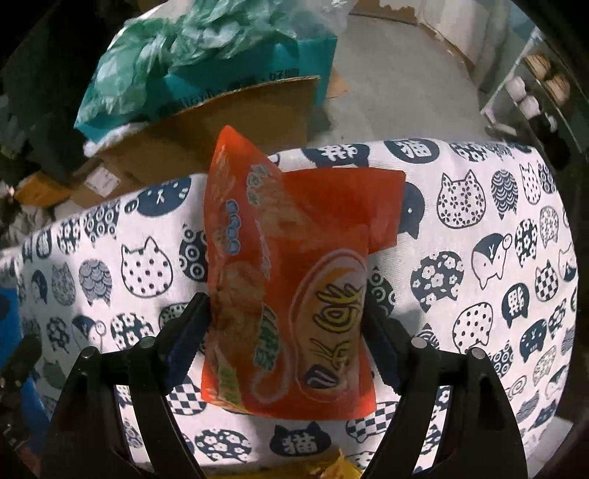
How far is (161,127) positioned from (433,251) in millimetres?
314

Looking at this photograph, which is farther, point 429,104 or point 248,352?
point 429,104

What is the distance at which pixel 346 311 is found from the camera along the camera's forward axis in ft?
0.23

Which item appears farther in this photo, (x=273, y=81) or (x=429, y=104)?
(x=429, y=104)

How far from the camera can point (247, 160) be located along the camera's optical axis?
0.08 m

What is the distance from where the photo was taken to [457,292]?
0.11m

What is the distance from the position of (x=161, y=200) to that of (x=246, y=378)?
0.10 m

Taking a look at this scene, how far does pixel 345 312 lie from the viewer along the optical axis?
69 mm

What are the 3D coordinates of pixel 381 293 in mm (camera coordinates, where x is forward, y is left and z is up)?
(116, -54, -30)

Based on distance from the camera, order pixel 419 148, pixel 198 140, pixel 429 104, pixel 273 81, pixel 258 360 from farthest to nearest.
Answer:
pixel 429 104
pixel 198 140
pixel 273 81
pixel 419 148
pixel 258 360

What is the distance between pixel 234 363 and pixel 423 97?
0.96 metres

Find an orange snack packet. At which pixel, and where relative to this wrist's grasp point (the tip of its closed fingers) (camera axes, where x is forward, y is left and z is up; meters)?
(284, 280), offset (-0.056, 0.001, 0.023)

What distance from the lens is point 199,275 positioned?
0.12m

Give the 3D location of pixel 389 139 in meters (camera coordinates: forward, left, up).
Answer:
(0.572, -0.306, 0.293)

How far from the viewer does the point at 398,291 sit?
0.12m

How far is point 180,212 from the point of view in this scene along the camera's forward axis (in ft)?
0.37

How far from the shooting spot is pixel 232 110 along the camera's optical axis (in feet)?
0.84

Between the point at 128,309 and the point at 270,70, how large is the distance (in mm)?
272
